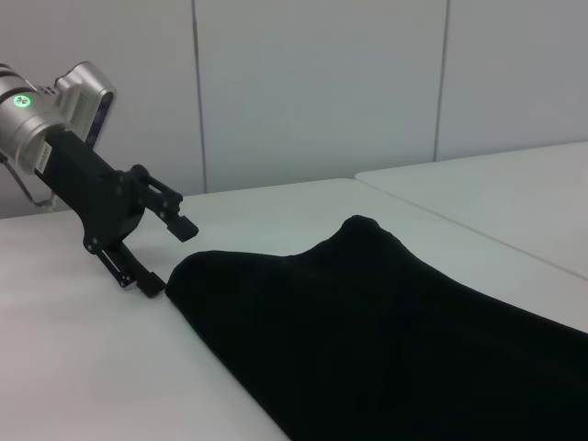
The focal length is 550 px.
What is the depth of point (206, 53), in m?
0.782
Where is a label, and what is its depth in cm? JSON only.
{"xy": [43, 158], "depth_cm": 47.2}
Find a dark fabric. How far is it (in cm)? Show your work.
Pixel: (354, 342)
Edges: (195, 329), (567, 327)
Size in pixels = √((567 − 195)² + (329 − 327)²) = 372 px
Actual size ≈ 27.5 cm
Distance = focal length × actual size / size in pixels = 550 × 27.5 / 372 = 40.7 cm
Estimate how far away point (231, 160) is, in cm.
83.6
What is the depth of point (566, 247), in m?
0.573
